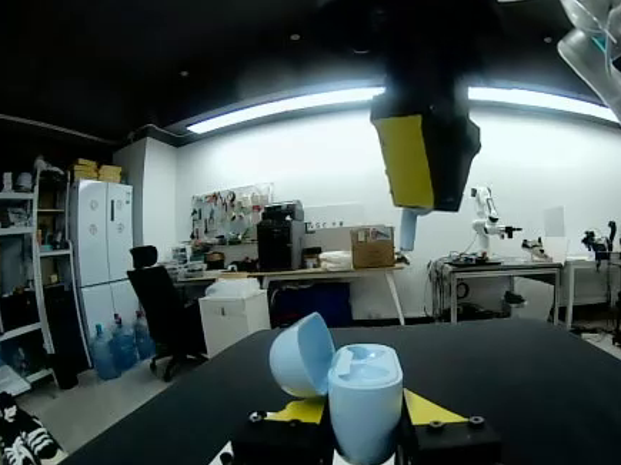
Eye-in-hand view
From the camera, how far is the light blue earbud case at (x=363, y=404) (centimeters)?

Roughly 8 centimeters

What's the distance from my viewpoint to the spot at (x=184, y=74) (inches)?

Roughly 128 inches

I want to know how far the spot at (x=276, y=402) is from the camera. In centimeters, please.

Roughly 33 centimeters

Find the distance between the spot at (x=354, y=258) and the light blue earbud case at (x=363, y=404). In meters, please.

Roughly 2.42 meters

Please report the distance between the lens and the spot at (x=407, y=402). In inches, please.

Roughly 3 inches

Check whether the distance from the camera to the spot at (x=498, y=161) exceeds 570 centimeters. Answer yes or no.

No

